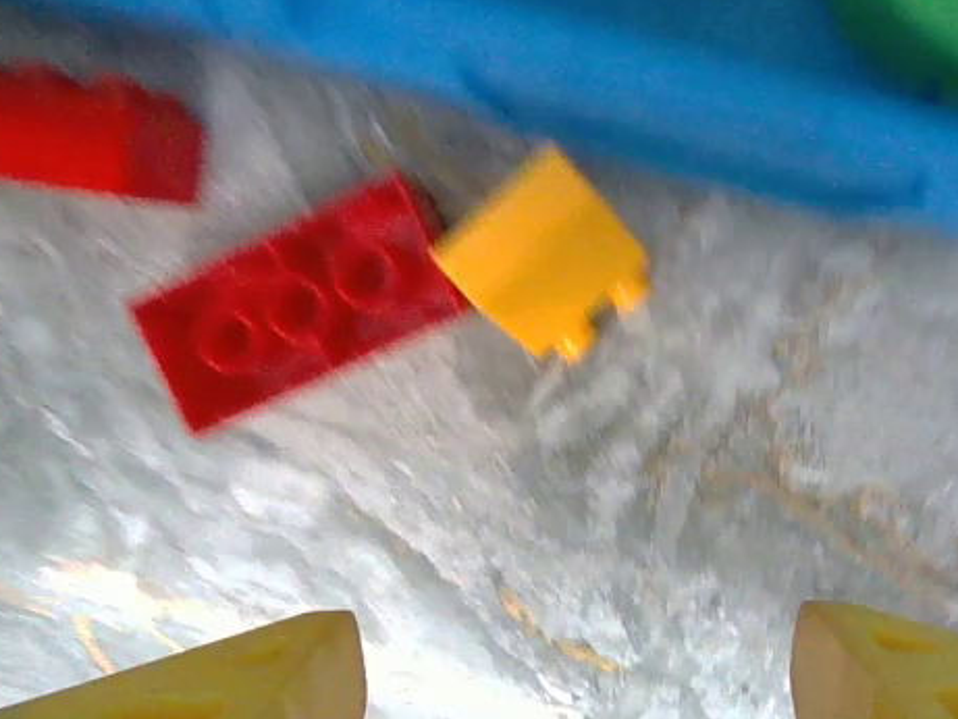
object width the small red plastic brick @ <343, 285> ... 3.0cm
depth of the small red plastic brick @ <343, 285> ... 16.5cm
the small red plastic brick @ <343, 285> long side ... 6.3cm
